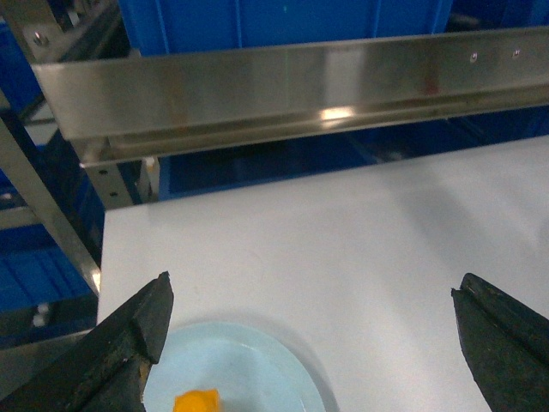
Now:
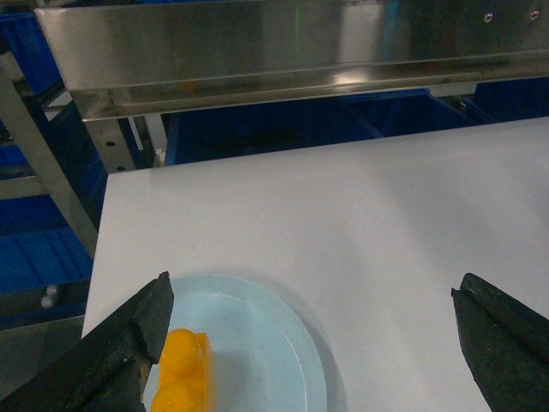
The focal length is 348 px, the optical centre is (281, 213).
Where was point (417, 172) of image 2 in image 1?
[406, 198]
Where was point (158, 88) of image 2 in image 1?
[153, 131]
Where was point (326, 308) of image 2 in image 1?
[325, 347]
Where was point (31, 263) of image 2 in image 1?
[21, 284]
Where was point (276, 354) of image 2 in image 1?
[280, 399]
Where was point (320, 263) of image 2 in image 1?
[317, 301]
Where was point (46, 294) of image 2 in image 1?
[38, 313]
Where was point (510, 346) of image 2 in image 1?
on the gripper
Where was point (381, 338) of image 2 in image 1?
[377, 376]
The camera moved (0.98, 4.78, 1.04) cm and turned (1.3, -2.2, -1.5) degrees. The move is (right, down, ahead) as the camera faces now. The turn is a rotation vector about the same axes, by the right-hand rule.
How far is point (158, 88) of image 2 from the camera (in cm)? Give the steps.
Match in image 1: (153, 131)
Lens distortion: small
Corrected for the turn = (153, 131) rotated by (-1.3, 2.2, 1.5) degrees = (171, 137)
Disparity in y = 137 − 88 = 49 px
Pixels from centre = 137 − 213 = -76 px
Depth = (focal length × move down − pixels from centre × move ahead) / disparity = (348 × 4.78 − (-76) × 1.04) / 49 = (1663.44 − (-79.04)) / 49 = 1742.48 / 49 = 35.6 cm
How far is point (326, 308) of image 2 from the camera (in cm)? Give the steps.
Match in image 1: (325, 347)
Lens distortion: small
Corrected for the turn = (325, 347) rotated by (-1.3, 2.2, 1.5) degrees = (335, 358)
Disparity in y = 358 − 308 = 50 px
Pixels from centre = 358 − 213 = 145 px
Depth = (focal length × move down − pixels from centre × move ahead) / disparity = (348 × 4.78 − 145 × 1.04) / 50 = (1663.44 − 150.8) / 50 = 1512.64 / 50 = 30.3 cm
